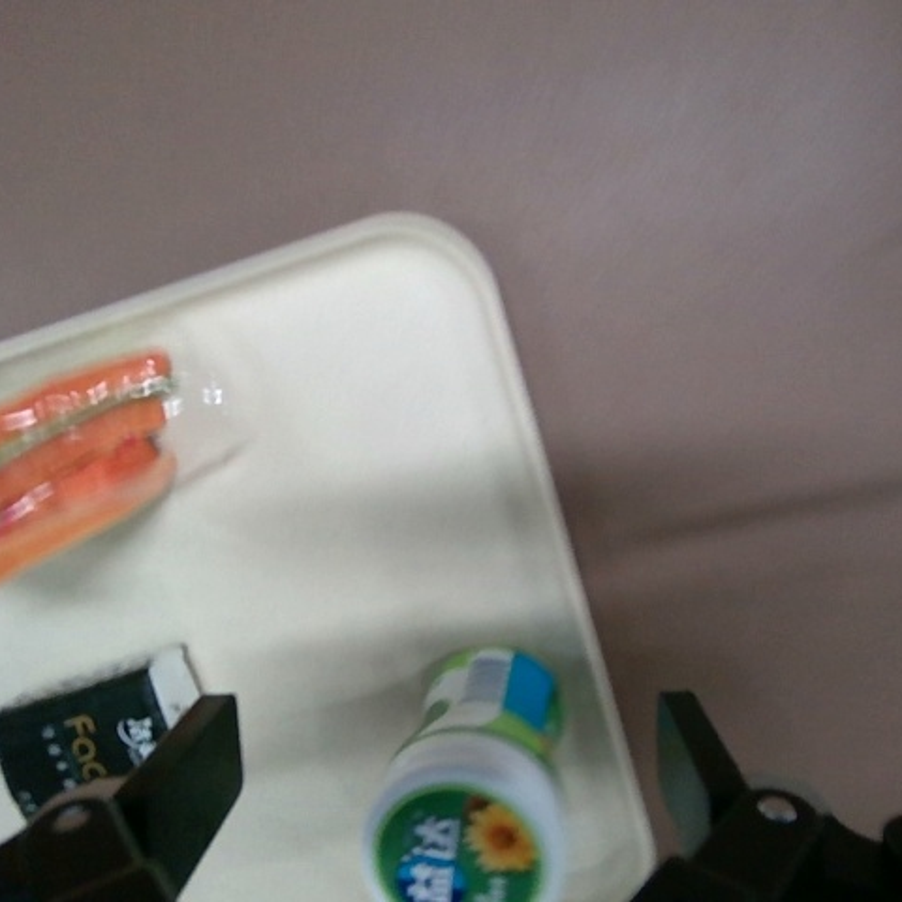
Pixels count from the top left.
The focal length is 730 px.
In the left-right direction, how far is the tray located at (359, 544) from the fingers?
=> That's 42 millimeters left.
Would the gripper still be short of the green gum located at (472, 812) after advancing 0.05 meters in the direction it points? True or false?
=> False
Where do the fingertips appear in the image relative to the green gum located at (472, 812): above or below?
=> The fingertips appear above the green gum located at (472, 812) in the image.
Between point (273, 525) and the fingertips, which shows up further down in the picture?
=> The fingertips are further down in the picture.
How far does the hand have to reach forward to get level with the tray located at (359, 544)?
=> 111 millimeters or so.
